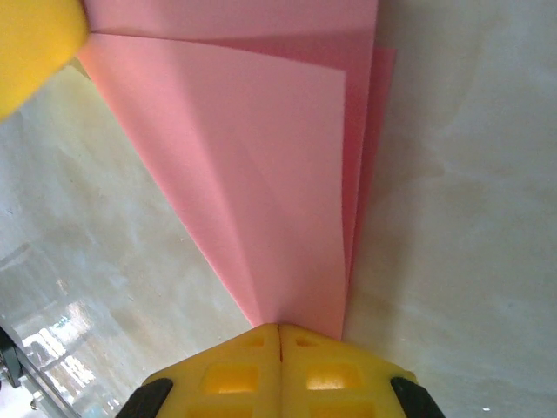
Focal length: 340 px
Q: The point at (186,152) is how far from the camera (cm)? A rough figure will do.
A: About 8 centimeters
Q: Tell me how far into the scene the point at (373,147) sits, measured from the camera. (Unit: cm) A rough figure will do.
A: About 6 centimeters
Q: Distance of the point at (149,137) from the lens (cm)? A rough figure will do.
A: About 9 centimeters
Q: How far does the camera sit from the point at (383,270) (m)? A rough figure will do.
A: About 0.07 meters
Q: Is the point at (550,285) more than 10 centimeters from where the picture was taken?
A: No
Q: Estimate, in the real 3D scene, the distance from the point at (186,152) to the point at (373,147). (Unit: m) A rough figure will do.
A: About 0.05 meters
